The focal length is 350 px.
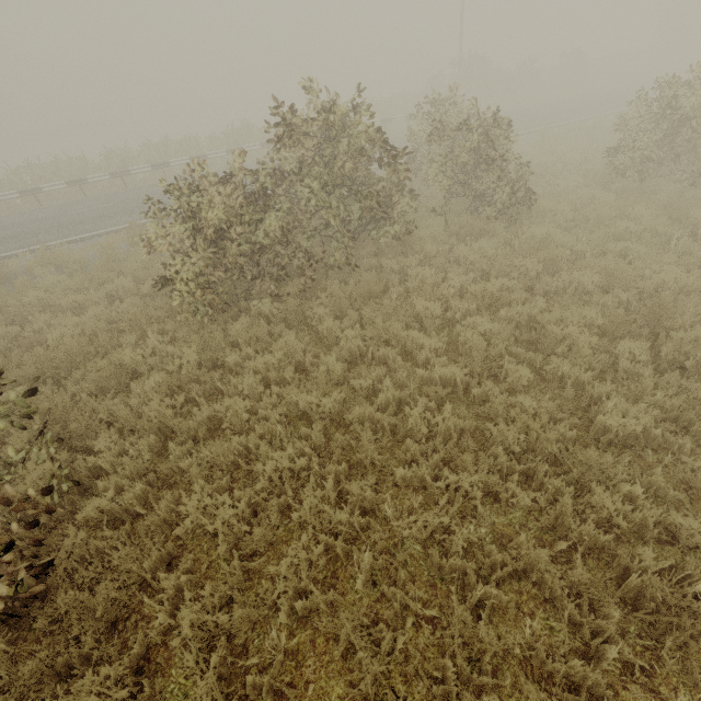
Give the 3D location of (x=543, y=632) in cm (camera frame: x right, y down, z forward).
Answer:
(171, 250, 310)

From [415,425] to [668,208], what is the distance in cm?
941

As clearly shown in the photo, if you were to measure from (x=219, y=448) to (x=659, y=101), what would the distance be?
48.1 ft

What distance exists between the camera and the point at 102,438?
5090 millimetres

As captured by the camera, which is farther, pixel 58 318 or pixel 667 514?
pixel 58 318

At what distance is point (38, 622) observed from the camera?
3.45 m

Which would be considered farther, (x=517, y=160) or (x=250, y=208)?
(x=517, y=160)

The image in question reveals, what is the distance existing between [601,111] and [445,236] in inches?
797

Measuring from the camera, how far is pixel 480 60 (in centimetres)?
2845

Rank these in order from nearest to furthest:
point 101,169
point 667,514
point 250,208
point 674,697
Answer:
point 674,697 → point 667,514 → point 250,208 → point 101,169

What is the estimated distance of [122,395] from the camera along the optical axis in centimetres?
567

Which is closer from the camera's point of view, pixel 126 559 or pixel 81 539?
pixel 126 559

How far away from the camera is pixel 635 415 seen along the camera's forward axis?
14.3 feet

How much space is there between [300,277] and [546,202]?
709cm

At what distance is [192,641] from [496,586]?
9.23 ft

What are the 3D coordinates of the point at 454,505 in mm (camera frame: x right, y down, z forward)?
(1163, 1741, 3938)

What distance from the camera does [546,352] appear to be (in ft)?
19.0

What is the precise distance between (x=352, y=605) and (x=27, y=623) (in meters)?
3.36

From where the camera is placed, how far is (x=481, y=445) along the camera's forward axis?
15.3 ft

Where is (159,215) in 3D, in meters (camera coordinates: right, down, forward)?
(-3.69, -2.61, 6.77)

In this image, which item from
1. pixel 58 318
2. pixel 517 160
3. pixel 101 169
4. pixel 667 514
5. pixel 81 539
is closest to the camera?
pixel 667 514
